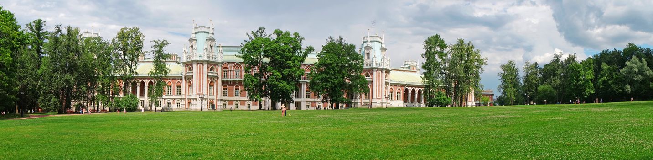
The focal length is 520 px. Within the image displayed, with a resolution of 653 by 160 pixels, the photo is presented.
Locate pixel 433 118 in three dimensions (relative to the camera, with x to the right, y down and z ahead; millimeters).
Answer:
(6029, 2163, 29156)

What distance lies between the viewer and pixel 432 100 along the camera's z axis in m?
73.4

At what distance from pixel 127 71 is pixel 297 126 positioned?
58142 millimetres

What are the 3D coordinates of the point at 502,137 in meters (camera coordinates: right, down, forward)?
(6.18, 2.01, 18.22)

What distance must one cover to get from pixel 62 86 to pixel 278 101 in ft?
80.5

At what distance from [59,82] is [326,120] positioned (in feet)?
119

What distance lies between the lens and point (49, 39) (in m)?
54.7

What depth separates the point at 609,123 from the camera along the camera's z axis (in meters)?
21.0

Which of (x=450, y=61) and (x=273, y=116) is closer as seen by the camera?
(x=273, y=116)

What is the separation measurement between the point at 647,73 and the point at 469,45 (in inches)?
1042

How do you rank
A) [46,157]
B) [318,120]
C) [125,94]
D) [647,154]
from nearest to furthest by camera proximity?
[647,154] < [46,157] < [318,120] < [125,94]

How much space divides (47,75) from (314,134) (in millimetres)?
42586

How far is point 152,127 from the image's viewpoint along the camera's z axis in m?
26.6

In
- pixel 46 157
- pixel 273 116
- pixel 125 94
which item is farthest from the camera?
pixel 125 94

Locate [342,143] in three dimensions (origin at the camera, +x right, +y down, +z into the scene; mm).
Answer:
(560, 2248, 18484)

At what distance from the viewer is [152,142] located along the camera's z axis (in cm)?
1955

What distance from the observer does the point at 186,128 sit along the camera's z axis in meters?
26.0

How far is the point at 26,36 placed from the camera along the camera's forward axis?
143 ft

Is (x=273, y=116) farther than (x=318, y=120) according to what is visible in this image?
Yes

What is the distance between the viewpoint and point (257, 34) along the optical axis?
6781cm

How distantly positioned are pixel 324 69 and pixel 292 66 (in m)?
4.26

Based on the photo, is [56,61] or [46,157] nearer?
[46,157]

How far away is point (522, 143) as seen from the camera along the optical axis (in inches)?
647
